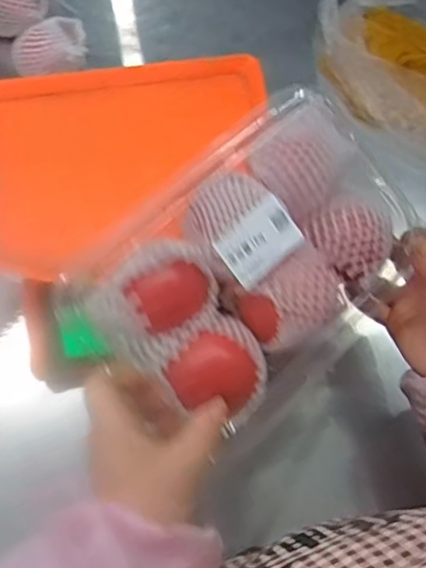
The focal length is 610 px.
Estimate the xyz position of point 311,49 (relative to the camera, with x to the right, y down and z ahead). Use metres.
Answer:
(0.125, -0.297, 0.753)

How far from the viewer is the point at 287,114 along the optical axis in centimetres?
44.8

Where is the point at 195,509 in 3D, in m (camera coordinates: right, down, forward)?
(-0.009, 0.128, 0.359)

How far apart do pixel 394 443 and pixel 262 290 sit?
28.5cm

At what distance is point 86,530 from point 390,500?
459mm

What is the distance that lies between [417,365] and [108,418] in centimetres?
24.6

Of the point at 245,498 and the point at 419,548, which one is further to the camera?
the point at 245,498

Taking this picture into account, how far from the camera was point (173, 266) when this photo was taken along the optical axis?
0.418m

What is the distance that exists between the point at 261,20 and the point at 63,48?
266mm

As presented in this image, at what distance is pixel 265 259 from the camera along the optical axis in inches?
17.12

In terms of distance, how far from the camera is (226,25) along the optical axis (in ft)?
2.557

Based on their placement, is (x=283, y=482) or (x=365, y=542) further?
(x=283, y=482)

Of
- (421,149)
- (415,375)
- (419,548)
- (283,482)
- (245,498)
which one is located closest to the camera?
(419,548)

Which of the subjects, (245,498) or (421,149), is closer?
(421,149)

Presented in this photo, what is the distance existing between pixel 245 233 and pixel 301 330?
0.265 feet

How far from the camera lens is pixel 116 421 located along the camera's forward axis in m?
0.392

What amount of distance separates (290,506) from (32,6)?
0.727m

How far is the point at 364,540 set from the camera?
1.018 ft

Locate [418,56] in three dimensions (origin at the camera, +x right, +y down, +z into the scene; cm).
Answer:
(23.9, -26.6, 68.9)

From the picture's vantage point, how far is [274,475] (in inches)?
34.28

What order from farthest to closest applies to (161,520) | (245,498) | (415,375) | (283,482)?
(245,498)
(283,482)
(415,375)
(161,520)

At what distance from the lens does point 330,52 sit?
70.0 cm

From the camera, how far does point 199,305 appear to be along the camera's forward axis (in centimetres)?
43.6
